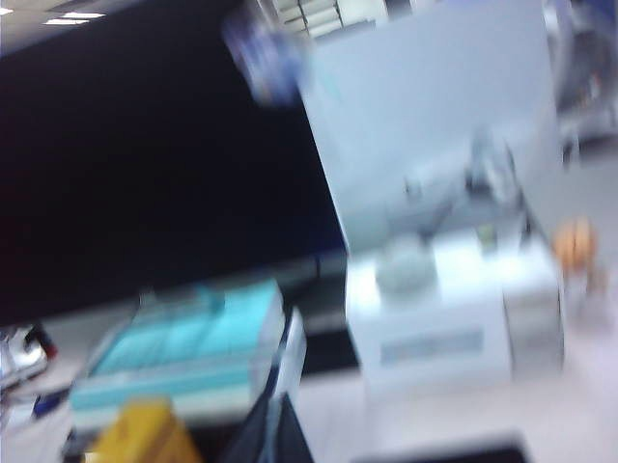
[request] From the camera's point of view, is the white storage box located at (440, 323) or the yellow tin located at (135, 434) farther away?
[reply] white storage box
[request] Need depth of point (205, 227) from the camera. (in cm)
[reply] 50.8
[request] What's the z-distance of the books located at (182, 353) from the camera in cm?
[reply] 58.5
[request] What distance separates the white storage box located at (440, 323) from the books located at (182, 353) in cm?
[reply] 33.4
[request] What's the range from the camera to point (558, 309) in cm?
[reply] 48.0
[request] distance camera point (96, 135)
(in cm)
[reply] 47.4
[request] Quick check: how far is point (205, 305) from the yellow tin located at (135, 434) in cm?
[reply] 27.7
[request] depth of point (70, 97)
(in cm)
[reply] 45.8
